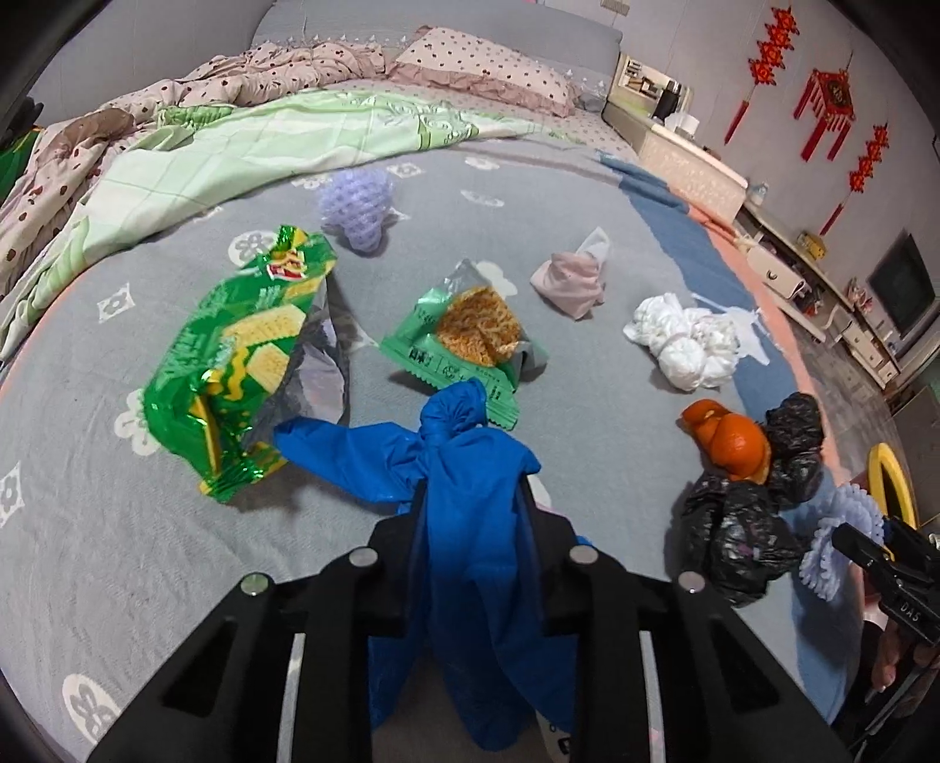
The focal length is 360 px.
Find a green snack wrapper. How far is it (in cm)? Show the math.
Position in the image: (470, 341)
Edge pixels: (418, 300), (516, 387)
Size in pixels = √((516 − 418)² + (387 − 300)²) = 131 px
Physical size ≈ 6.9 cm
Distance = focal length × physical size ÷ size in pixels = 360 × 6.9 ÷ 131 = 19.0 cm
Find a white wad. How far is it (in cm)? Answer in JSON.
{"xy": [688, 341], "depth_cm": 22.3}
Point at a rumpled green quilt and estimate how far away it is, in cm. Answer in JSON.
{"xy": [265, 141], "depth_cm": 34.3}
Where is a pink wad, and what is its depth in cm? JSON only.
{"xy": [573, 282], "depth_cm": 23.6}
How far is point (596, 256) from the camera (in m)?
0.26
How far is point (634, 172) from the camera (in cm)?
51.0
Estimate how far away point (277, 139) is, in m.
0.35
